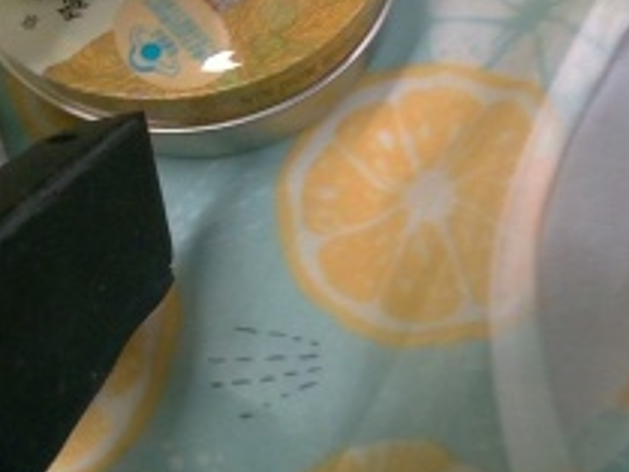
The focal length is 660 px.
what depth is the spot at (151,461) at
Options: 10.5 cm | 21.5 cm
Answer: 10.5 cm
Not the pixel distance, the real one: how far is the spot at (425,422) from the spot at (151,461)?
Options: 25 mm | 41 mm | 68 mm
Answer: 41 mm
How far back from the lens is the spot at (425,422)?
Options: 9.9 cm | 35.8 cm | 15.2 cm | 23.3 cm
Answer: 9.9 cm
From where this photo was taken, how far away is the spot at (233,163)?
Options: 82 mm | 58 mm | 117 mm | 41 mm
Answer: 117 mm
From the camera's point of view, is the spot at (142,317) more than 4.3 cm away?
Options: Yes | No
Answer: Yes
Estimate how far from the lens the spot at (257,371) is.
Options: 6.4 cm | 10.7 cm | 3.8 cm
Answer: 10.7 cm
